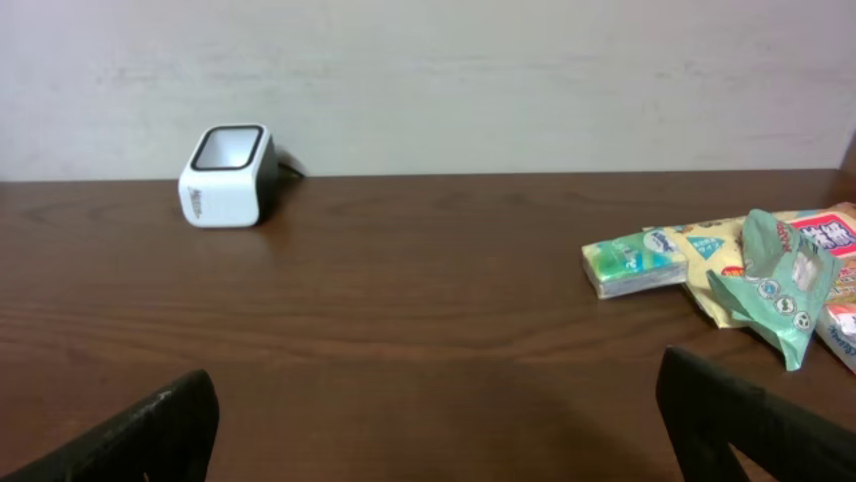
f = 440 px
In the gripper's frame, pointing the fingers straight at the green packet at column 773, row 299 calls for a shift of 257 millimeters right and 101 millimeters down.
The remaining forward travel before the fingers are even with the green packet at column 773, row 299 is 200 millimeters.
